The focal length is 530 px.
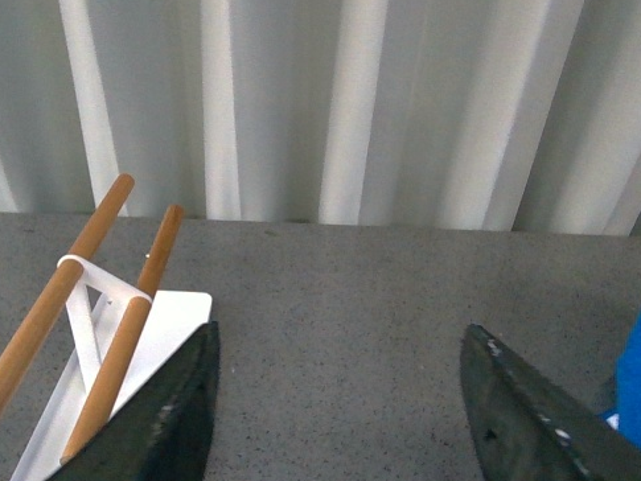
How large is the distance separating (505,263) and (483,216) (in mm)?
71

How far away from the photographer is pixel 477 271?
2.002 ft

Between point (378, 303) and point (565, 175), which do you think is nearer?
point (378, 303)

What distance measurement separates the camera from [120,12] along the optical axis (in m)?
0.52

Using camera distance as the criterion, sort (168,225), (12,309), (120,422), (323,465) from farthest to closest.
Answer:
(12,309), (168,225), (323,465), (120,422)

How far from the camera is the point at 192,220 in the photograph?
663mm

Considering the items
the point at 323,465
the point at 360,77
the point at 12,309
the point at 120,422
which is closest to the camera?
the point at 120,422

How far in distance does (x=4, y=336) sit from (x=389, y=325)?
35.3 cm

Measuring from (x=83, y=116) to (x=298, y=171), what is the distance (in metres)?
0.26

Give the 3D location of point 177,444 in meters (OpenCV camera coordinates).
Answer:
(-0.020, 0.029, 0.073)

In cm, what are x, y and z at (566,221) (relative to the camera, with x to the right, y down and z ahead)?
(31.4, -2.5, 69.4)

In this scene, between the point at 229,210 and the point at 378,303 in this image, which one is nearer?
the point at 378,303

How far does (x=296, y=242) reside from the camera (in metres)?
0.63

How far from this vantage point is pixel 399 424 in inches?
16.25

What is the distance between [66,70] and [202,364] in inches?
23.06

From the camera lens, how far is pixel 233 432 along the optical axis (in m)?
0.39

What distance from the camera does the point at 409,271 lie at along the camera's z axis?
0.60 m

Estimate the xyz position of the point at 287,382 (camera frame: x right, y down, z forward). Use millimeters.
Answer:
(-28, 118, 439)

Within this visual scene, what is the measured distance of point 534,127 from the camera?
1.985 feet

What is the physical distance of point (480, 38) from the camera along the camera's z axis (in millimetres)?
567

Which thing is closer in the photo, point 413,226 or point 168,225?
point 168,225

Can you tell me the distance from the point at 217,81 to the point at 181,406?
531 millimetres

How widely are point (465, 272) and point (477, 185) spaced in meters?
0.11
